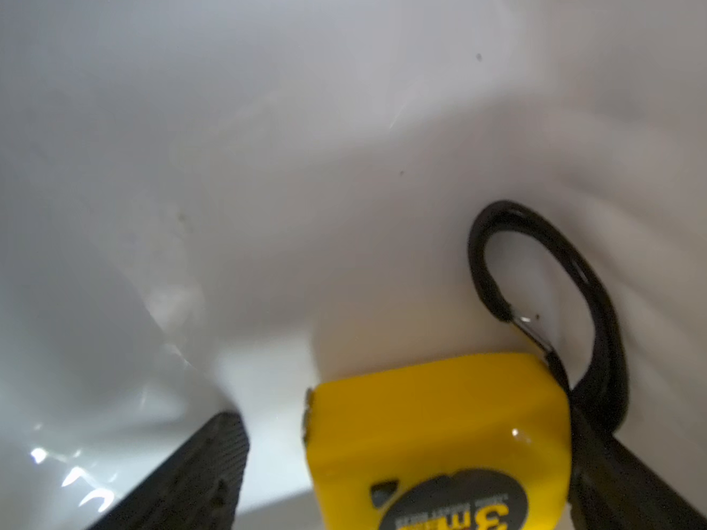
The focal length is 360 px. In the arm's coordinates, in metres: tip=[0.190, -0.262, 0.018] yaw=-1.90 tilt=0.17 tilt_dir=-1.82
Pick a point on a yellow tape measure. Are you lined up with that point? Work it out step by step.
Yellow tape measure: pixel (440, 435)
Spot straight below the gripper: (401, 429)
Gap right in the picture ≈ 0.006 m
Gap up in the picture ≈ 0.017 m
Picture right, in the arm's axes = (cos(yaw), sin(yaw)) = (cos(-1.90), sin(-1.90)) = (-0.323, -0.946)
Picture up, in the arm's axes = (-sin(yaw), cos(yaw)) = (0.946, -0.323)
Move = gap right · picture right + gap up · picture up = 0.006 · (-0.323, -0.946) + 0.017 · (0.946, -0.323) = (0.014, -0.011) m
Goal = tip + move = (0.190, -0.262) + (0.014, -0.011) = (0.204, -0.273) m
Length of the move = √(0.014² + (-0.011)²) = 0.018 m
Lined up (within 0.02 m)? 0.018 < 0.02, so yes
